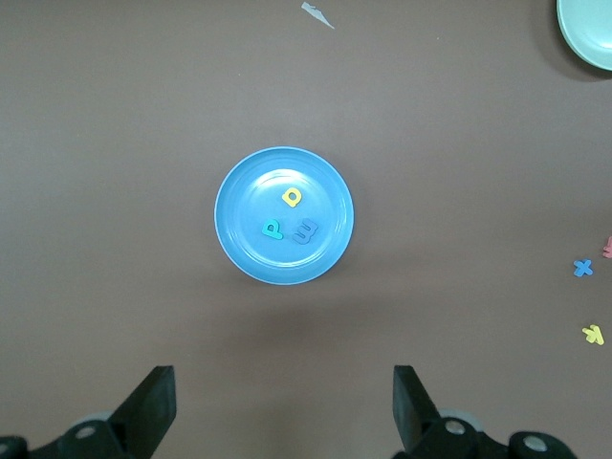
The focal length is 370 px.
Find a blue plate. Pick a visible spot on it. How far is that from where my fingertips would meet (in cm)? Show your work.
Where the fingertips would meet: at (285, 373), depth: about 16.4 cm
Blue plate: at (283, 207), depth: about 54.3 cm
Forward = object depth - fingertip depth = 54.3 - 16.4 = 37.9 cm
Right of the fingertips: about -2.7 cm
Down from the fingertips: about -10.0 cm
Total distance = sqrt(forward^2 + right^2 + down^2) = sqrt(37.9^2 + (-2.7)^2 + (-10.0)^2) = 39.3 cm
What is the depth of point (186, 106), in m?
0.528
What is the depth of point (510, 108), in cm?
53.4
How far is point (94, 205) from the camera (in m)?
0.545
